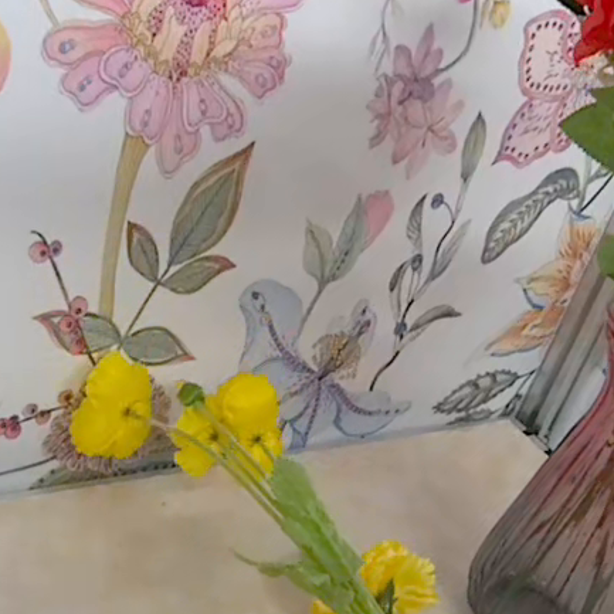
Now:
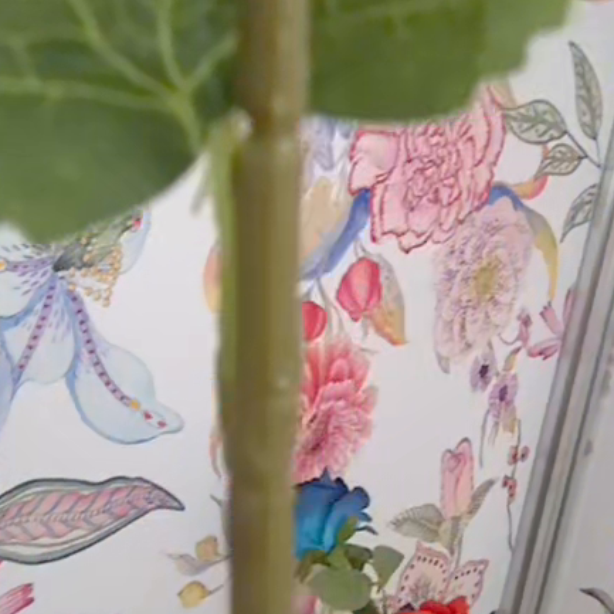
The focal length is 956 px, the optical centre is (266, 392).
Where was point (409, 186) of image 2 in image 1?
out of view
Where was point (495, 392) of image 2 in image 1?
out of view
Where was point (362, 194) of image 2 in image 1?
out of view
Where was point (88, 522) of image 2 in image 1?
out of view
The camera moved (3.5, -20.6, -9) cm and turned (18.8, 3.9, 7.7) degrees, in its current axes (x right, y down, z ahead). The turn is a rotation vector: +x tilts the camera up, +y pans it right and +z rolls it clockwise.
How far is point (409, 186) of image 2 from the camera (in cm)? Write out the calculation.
In image 1: out of view, so can't triangulate
Depth by eye ≈ 72.3 cm
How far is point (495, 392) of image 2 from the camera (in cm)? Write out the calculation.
In image 1: out of view, so can't triangulate
Depth by eye ≈ 85.2 cm
